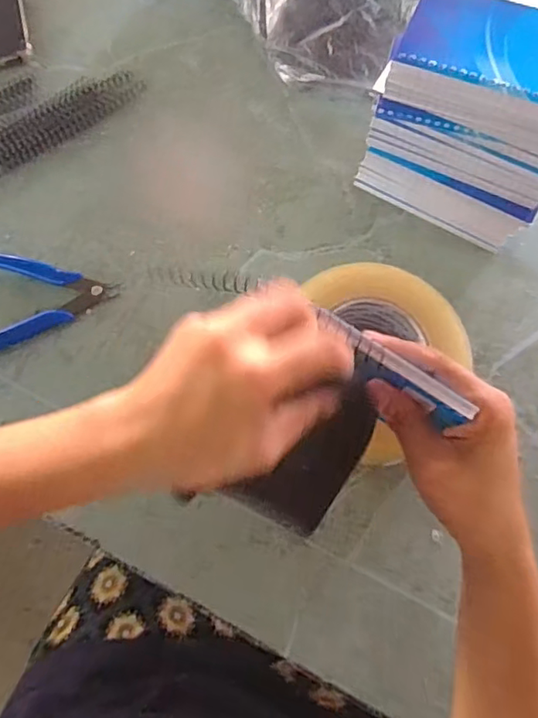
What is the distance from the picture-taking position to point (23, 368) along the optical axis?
437mm

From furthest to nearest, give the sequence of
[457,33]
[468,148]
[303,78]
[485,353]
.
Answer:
[303,78]
[485,353]
[468,148]
[457,33]

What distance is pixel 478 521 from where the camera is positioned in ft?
1.02

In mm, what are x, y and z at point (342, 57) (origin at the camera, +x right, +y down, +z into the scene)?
(67, -275, 474)

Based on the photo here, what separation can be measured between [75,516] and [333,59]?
42.8cm

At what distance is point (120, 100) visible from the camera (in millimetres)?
507

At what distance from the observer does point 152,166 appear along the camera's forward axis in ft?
1.59

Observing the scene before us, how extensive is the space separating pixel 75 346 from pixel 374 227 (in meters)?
0.26

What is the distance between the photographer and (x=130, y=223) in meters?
0.47

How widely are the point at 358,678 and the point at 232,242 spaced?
0.31 meters

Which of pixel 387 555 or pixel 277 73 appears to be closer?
pixel 387 555

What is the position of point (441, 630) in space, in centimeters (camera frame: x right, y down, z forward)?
(10.5, 16.0, 39.1)

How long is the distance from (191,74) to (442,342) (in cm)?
35.6

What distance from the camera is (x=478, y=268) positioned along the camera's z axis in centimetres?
46.3

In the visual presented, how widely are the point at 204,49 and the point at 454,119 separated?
0.999ft

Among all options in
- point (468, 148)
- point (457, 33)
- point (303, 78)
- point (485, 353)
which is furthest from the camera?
point (303, 78)

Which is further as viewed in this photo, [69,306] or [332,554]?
[69,306]

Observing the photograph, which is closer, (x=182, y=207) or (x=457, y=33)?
(x=457, y=33)

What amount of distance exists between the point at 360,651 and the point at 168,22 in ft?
1.89

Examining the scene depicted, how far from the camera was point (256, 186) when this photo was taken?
1.596 ft

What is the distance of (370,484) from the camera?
0.41m

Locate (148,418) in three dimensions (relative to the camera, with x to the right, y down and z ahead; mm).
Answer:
(-55, 24, 264)

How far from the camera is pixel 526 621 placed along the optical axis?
0.32m
